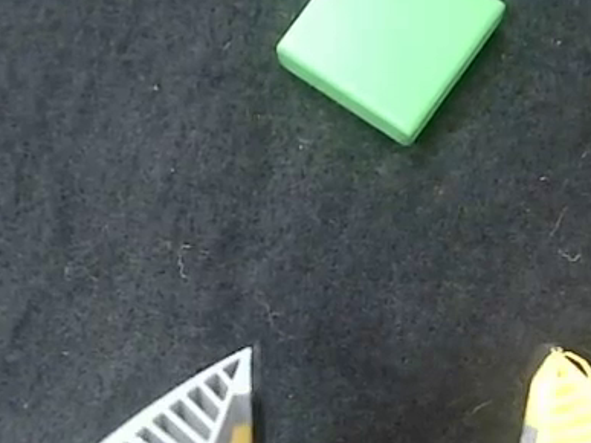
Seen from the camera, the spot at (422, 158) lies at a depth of 15.2cm.
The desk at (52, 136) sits 16.3cm from the camera.
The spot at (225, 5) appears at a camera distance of 16.5cm.
